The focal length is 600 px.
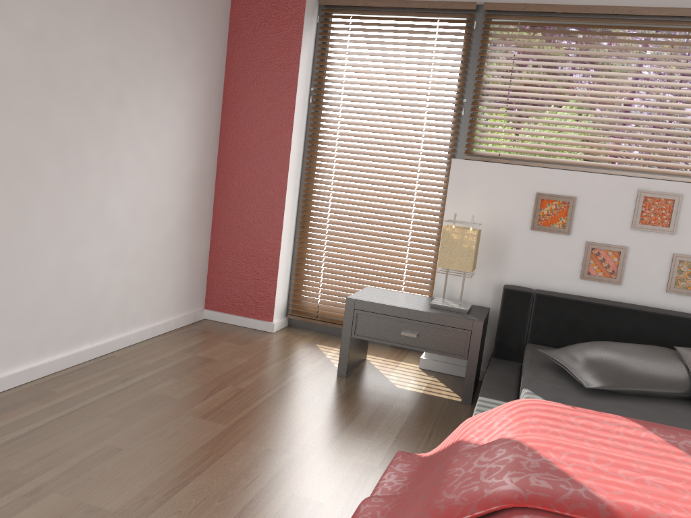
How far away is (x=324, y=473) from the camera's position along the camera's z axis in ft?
6.90

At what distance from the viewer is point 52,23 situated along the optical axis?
244 cm

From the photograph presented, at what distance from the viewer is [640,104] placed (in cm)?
322

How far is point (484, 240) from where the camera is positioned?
3.27m

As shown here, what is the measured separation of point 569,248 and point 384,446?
1513 millimetres

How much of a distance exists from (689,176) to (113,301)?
3.09m

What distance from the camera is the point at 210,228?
3.88m

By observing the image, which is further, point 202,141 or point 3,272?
point 202,141

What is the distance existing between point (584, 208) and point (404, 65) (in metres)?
1.38

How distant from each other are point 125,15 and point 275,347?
1.91 metres

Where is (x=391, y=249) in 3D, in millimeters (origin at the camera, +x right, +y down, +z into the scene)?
(282, -56, 3710)

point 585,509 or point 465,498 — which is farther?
point 465,498

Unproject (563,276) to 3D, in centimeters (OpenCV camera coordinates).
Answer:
(115, 9, 317)

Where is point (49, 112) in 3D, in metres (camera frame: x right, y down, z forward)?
(-1.23, -0.61, 2.50)

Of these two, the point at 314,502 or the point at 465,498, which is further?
the point at 314,502

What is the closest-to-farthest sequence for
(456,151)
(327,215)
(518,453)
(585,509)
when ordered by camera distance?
(585,509) < (518,453) < (456,151) < (327,215)

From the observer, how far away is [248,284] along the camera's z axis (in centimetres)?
385

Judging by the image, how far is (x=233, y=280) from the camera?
388 cm

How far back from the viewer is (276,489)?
1960 millimetres

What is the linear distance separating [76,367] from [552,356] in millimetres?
2186

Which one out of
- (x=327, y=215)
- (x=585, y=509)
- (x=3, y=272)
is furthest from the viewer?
(x=327, y=215)

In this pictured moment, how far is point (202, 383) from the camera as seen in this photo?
281 centimetres

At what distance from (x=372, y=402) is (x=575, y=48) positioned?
2255 mm
